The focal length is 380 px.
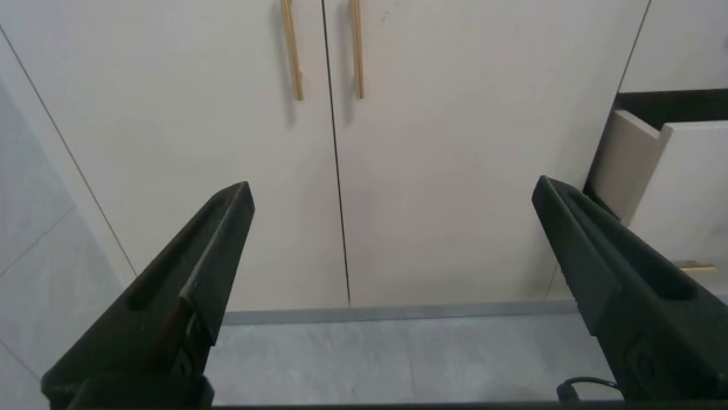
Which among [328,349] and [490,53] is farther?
[328,349]

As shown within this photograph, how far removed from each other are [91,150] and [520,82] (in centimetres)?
63.2

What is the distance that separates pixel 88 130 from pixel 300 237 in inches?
13.99

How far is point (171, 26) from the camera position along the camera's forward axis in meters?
0.474

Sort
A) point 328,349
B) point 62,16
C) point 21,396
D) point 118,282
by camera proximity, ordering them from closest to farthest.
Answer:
point 62,16
point 21,396
point 118,282
point 328,349

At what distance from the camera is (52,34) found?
480mm

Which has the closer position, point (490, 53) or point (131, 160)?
point (490, 53)

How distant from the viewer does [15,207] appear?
53.2cm

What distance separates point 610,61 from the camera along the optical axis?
0.508 m

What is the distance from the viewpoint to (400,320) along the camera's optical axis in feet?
2.869

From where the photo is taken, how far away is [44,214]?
0.574m

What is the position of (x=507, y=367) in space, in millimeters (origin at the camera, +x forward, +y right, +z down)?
(781, 295, 336)

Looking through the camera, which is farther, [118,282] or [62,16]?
[118,282]

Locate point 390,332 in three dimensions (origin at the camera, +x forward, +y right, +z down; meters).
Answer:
(0.854, 0.058, 0.286)

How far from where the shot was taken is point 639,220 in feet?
1.843

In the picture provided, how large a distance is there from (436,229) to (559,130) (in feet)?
0.814

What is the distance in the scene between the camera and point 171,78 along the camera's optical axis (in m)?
0.511

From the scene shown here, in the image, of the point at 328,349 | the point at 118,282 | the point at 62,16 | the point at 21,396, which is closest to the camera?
the point at 62,16

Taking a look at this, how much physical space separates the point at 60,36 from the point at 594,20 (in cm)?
67.4

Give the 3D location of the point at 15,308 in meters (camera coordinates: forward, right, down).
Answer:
(0.529, -0.487, 0.146)

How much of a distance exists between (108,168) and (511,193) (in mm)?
642

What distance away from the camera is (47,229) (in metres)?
0.578

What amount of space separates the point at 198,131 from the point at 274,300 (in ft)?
1.225
